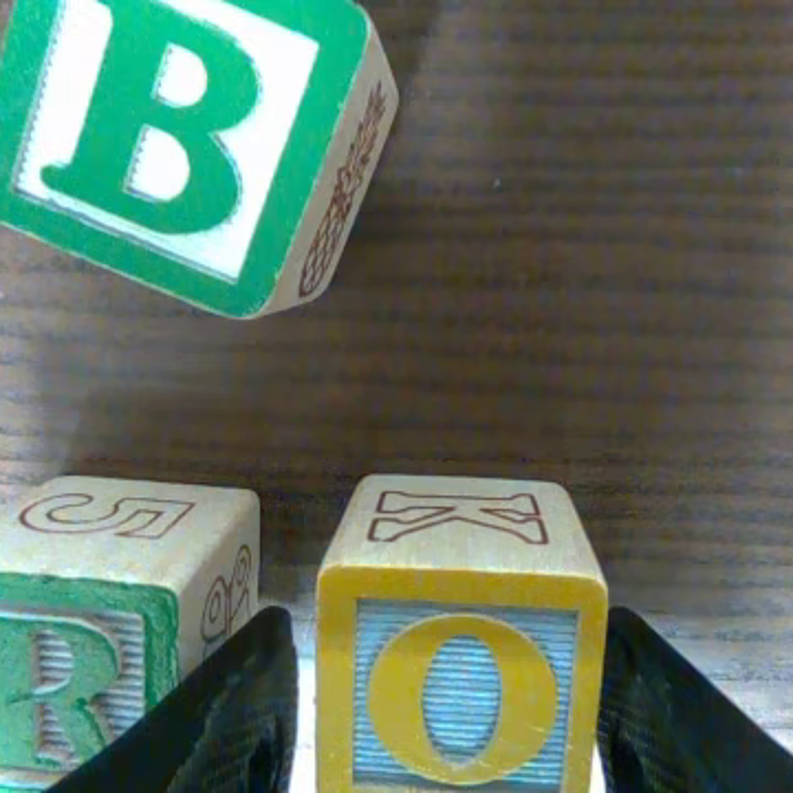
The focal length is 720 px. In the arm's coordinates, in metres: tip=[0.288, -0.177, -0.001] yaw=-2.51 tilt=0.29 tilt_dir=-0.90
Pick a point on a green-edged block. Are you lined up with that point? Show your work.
Green-edged block: pixel (190, 113)
Where the gripper would land: (429, 650)
Gap right in the image ≈ -0.021 m
Gap up in the image ≈ 0.063 m
Image right, in the arm's axes = (cos(yaw), sin(yaw)) = (cos(-2.51), sin(-2.51)) = (-0.807, -0.590)
Image up, in the arm's axes = (-sin(yaw), cos(yaw)) = (0.590, -0.807)
Move = gap right × image right + gap up × image up = -0.021 × (-0.807, -0.590) + 0.063 × (0.590, -0.807) = (0.054, -0.038) m
Target = tip + move = (0.288, -0.177) + (0.054, -0.038) = (0.342, -0.215) m
Distance to move = √(0.054² + (-0.038)²) = 0.066 m
Lined up (within 0.02 m)? 0.066 ≥ 0.02, so no
